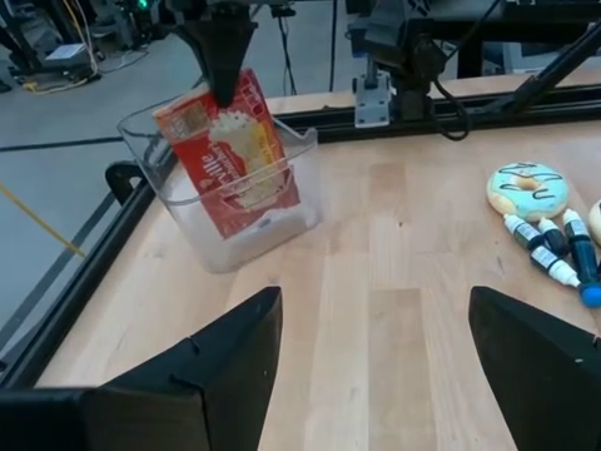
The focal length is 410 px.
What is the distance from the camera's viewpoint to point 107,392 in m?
0.041

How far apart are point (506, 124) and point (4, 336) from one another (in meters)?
1.928

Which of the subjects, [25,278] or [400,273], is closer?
[400,273]

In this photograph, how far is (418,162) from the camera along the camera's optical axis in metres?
0.524

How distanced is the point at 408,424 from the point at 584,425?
0.253m

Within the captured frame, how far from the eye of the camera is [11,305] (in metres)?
1.818

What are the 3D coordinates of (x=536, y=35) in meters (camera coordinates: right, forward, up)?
(0.430, 0.701, 0.346)

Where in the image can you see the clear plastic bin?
[232,231]

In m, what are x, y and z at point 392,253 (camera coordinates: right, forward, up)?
(0.096, 0.413, -0.029)

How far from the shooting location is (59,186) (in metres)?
2.531

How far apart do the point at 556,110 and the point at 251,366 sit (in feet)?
1.977

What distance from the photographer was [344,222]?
46.3cm

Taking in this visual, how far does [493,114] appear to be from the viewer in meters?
0.542

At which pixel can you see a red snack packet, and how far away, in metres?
(228, 149), 0.397 metres

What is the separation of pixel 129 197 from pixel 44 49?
15.350ft

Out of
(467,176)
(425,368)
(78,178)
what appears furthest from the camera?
(78,178)

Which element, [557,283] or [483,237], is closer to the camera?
[557,283]

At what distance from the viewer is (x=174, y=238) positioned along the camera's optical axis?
50.1cm

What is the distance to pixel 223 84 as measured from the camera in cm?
37.0
